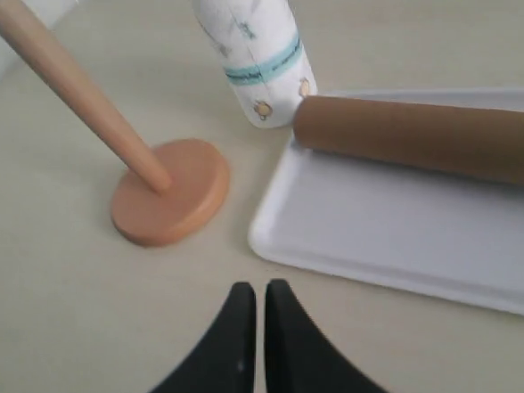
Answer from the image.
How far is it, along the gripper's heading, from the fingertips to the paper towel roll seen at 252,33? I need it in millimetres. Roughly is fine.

About 288 mm along the axis.

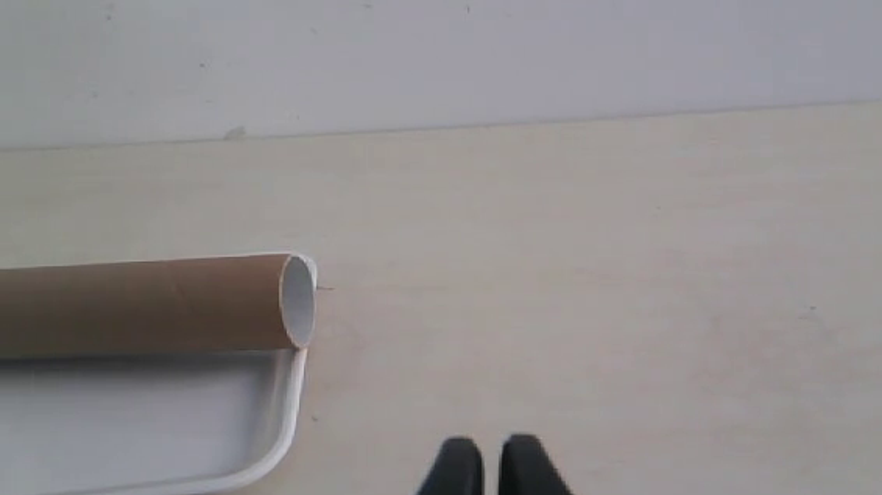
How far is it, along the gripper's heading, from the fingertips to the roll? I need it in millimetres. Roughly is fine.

About 240 mm along the axis.

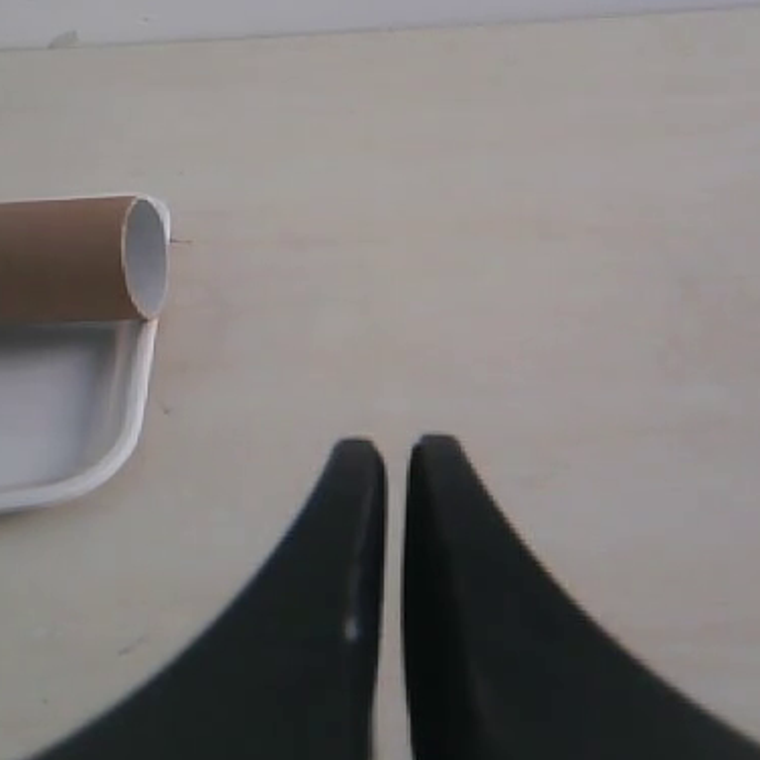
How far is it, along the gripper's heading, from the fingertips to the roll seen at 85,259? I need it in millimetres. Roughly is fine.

About 237 mm along the axis.

